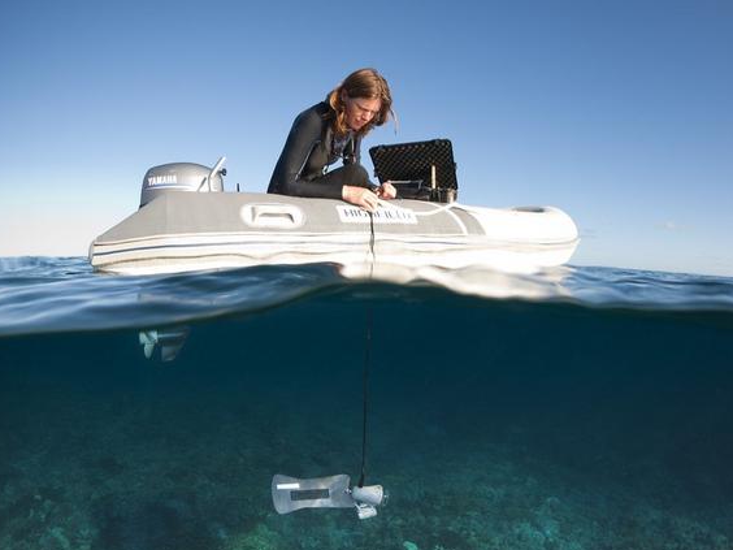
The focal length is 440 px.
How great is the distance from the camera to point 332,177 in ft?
15.4

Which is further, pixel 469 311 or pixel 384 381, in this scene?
pixel 384 381

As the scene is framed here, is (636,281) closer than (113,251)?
No

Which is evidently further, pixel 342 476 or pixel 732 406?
pixel 732 406

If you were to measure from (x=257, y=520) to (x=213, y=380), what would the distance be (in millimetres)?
16256

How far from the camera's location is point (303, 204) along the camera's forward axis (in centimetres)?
426

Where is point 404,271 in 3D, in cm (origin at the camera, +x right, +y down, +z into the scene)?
(45, -5, 509)

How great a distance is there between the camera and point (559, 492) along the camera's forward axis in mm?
7498

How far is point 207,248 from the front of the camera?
390 centimetres

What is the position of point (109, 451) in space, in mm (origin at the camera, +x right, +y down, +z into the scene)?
(-4508, 3110, 7846)

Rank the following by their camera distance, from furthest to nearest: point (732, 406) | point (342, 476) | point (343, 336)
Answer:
point (732, 406) > point (343, 336) > point (342, 476)

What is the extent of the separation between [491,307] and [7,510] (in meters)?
7.50

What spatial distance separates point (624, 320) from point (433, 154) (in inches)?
173

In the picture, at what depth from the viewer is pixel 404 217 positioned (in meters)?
4.67

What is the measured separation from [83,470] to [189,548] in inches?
109

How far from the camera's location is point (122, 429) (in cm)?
900

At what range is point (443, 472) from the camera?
7502 millimetres

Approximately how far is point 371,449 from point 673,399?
17.1 m

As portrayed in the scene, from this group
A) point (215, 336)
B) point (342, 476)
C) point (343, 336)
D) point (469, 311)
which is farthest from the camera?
point (343, 336)

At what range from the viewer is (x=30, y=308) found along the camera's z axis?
4.69 meters

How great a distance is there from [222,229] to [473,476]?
6.25 metres

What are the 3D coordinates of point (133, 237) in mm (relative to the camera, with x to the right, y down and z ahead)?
(-1953, -317, 3746)

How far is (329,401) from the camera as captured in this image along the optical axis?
2288 cm
